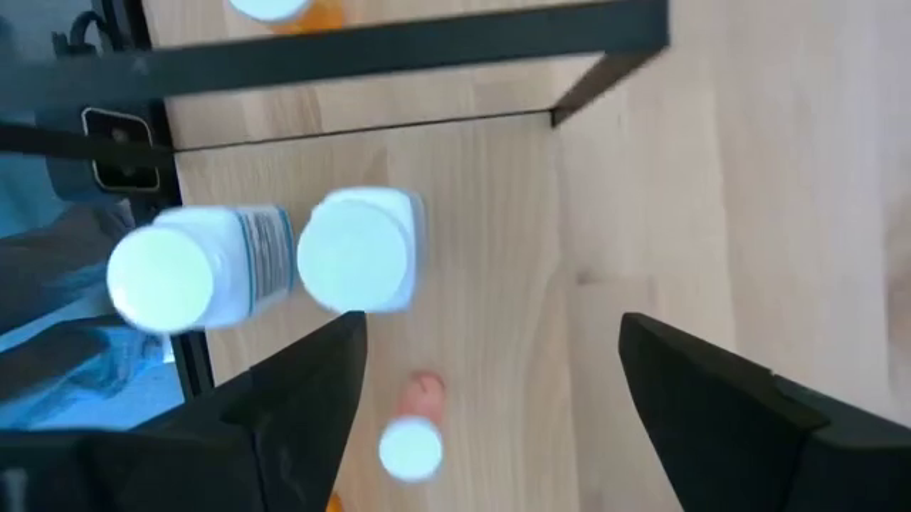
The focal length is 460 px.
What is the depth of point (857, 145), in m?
0.273
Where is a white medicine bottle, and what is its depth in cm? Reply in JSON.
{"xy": [201, 268], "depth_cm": 16.3}
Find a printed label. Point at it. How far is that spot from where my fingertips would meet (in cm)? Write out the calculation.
Where the fingertips would meet: at (497, 332), depth ~ 10.9 cm
Printed label: at (264, 221), depth ~ 21.1 cm
Forward = object depth - fingertip depth = 21.1 - 10.9 = 10.2 cm
Right of the fingertips ~ -9.7 cm
Down from the fingertips ~ -3.3 cm
Distance = sqrt(forward**2 + right**2 + down**2) = sqrt(10.2**2 + (-9.7)**2 + (-3.3)**2) = 14.5 cm
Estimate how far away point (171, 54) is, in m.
0.104
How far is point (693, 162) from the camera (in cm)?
27.8
